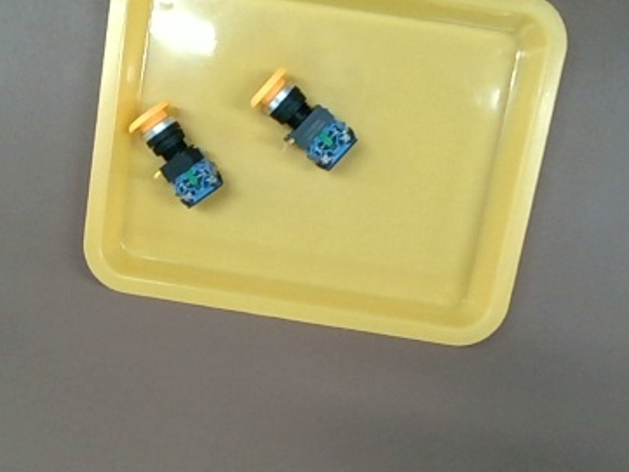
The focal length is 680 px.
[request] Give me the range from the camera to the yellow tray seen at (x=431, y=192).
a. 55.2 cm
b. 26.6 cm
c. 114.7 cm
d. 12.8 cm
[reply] a. 55.2 cm
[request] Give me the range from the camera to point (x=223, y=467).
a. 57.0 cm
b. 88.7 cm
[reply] a. 57.0 cm
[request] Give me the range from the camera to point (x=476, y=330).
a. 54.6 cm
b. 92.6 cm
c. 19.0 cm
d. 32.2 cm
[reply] a. 54.6 cm
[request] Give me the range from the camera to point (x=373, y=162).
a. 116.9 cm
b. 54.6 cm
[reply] b. 54.6 cm
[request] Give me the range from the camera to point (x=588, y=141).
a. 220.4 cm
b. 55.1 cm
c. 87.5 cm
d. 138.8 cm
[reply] b. 55.1 cm
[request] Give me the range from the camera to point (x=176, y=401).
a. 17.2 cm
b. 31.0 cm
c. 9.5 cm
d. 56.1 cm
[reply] d. 56.1 cm
